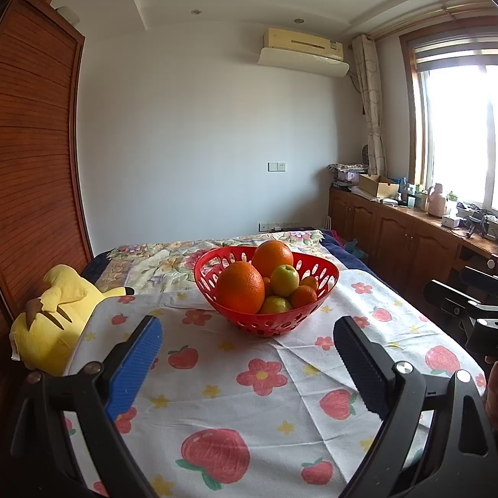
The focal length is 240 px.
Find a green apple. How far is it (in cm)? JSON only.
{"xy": [284, 279], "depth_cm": 37.4}
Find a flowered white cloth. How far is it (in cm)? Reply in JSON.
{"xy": [259, 387], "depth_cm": 28.4}
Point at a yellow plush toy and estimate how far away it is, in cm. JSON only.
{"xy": [56, 310], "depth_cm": 47.8}
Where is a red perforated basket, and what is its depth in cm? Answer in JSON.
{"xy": [298, 317], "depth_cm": 31.6}
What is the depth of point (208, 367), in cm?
31.7
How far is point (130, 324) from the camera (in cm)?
39.2
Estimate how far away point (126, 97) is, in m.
1.551
